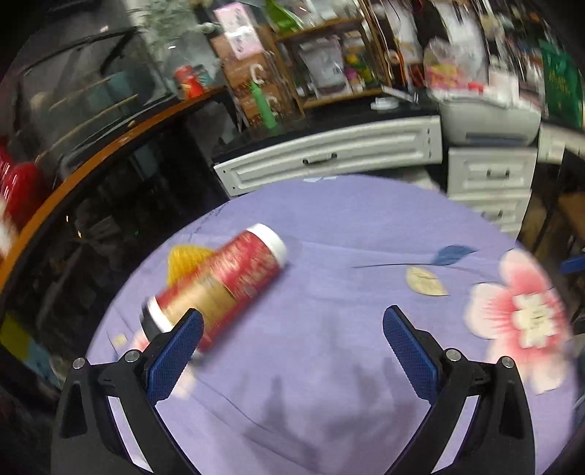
The spot at pixel (257, 305) — depth? 24.2 cm
Depth check: is the spot at pixel (291, 72) in front of the spot at pixel (385, 425) from the camera's point of view? no
How far off is the spot at pixel (351, 378) from the spot at pixel (291, 72)? 97.2 cm
What depth would a depth sensor at the camera report for the spot at pixel (351, 378)? 15.4 cm
